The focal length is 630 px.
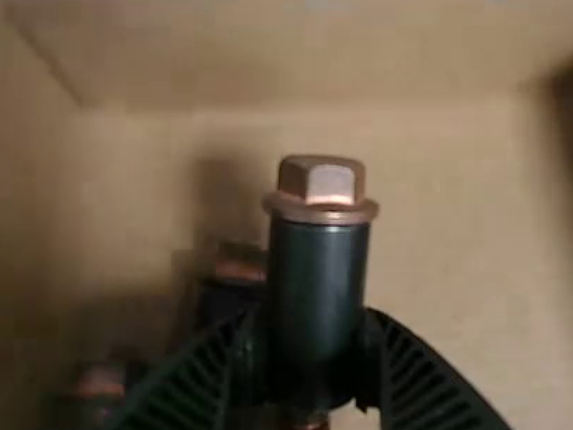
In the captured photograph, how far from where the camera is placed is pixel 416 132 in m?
0.17

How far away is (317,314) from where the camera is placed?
0.373 ft

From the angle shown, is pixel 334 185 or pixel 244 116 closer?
pixel 334 185

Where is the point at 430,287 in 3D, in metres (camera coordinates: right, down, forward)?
(0.035, 0.018, 0.151)

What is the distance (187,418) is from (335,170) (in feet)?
0.16

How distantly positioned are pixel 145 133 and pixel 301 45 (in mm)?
49

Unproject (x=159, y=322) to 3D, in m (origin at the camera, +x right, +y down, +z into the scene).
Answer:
(-0.030, 0.025, 0.152)

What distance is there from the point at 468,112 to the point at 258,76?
59mm

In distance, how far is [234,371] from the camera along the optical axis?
108 millimetres

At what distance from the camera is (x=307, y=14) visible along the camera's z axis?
136 mm

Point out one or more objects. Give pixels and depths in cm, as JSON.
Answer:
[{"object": "copper bolt", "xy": [321, 188], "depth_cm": 11.2}, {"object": "cardboard box", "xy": [301, 52], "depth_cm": 14.9}, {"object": "black sleeve", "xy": [317, 268], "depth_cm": 11.2}]

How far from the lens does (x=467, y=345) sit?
0.15 meters

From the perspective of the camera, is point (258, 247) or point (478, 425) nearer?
point (478, 425)

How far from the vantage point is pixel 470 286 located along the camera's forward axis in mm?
151

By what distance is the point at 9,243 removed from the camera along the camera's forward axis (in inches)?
5.37

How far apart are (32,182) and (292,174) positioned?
6.5 centimetres

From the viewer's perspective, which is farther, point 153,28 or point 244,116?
point 244,116

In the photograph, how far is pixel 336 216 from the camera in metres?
0.11
